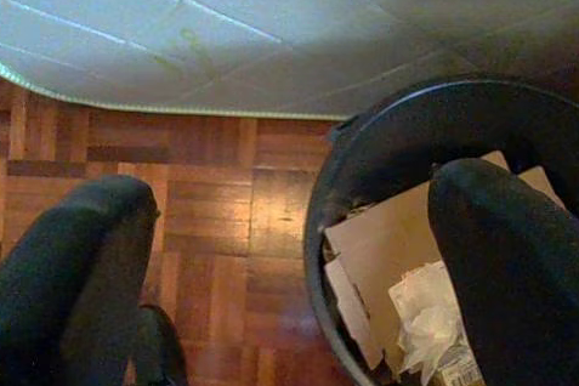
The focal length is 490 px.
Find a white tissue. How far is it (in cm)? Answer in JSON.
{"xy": [423, 296], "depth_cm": 48.7}
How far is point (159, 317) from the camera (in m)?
0.669
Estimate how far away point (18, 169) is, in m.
0.705
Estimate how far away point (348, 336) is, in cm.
44.8
